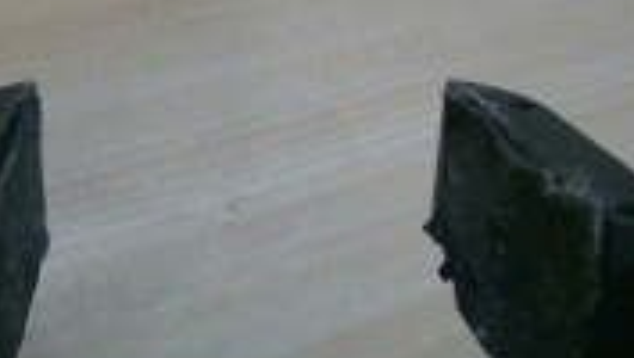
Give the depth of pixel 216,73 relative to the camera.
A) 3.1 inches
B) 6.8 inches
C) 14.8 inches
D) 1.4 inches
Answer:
B)
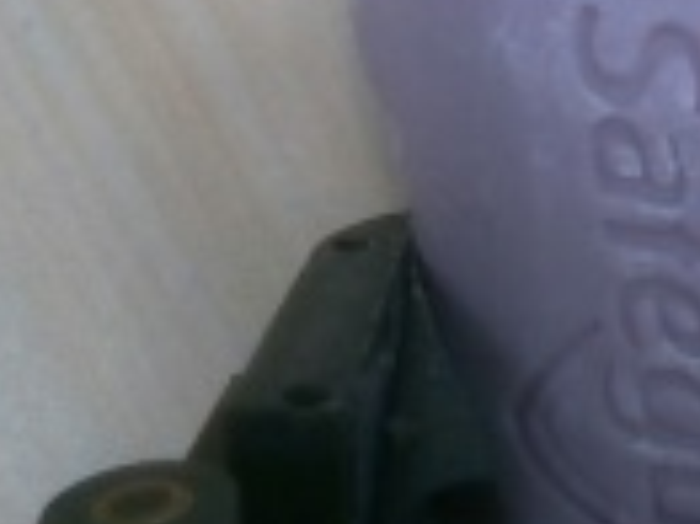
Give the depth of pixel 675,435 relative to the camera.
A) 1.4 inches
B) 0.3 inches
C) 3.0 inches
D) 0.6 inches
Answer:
C)
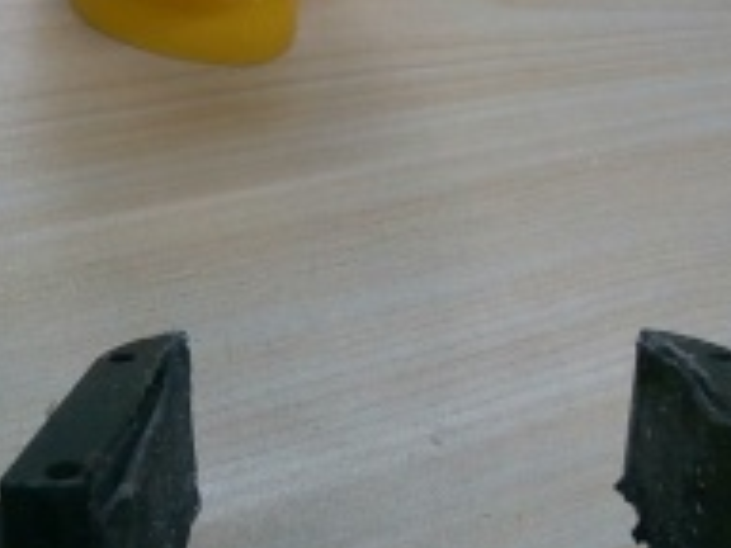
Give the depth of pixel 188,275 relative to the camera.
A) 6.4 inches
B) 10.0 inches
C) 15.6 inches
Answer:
A)
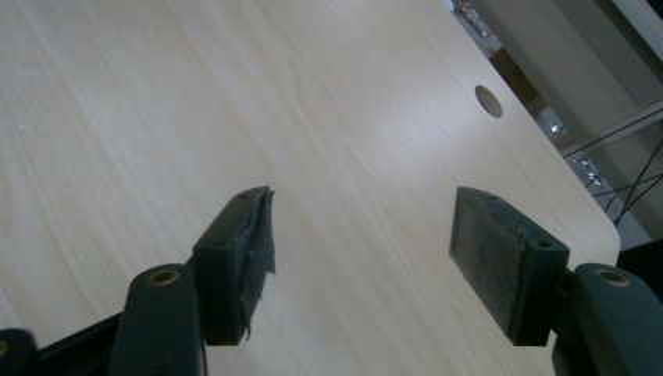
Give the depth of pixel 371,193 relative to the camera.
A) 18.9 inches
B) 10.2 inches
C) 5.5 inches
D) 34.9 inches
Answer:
B)
